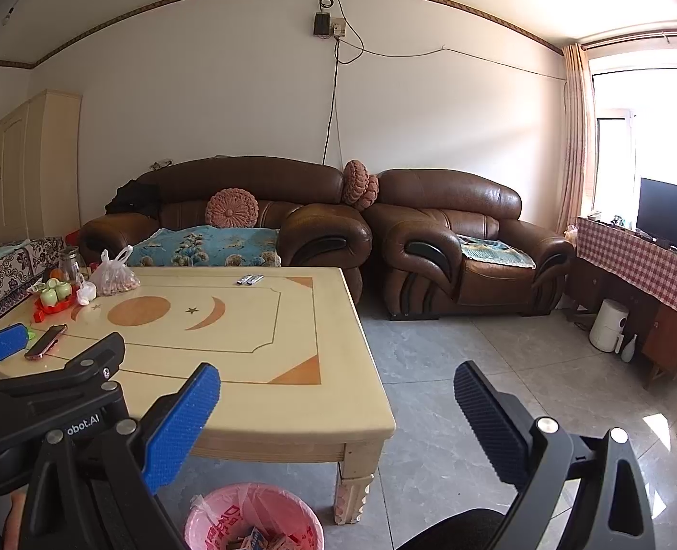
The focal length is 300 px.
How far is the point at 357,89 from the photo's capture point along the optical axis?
6.687 ft

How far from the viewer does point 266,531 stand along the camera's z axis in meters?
0.497

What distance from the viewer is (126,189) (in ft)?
5.601

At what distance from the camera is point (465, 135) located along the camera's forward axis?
221.3 cm

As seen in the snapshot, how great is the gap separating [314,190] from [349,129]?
2.089ft

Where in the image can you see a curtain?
(577, 141)

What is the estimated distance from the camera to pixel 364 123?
2137 mm

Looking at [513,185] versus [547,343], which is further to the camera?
[513,185]

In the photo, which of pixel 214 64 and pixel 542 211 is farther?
pixel 542 211

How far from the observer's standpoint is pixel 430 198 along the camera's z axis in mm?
2094

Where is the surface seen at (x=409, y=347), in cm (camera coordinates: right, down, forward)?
(37.0, 37.4, 146.3)

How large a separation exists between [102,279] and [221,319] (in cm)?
51.5

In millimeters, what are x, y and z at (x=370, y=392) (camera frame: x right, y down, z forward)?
(58, 214, 505)

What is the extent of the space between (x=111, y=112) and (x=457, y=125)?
317.5cm

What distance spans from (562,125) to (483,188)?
1563 mm

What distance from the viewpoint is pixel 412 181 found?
2.092 meters

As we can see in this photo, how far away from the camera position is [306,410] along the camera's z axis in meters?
0.454

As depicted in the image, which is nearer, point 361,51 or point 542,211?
point 361,51
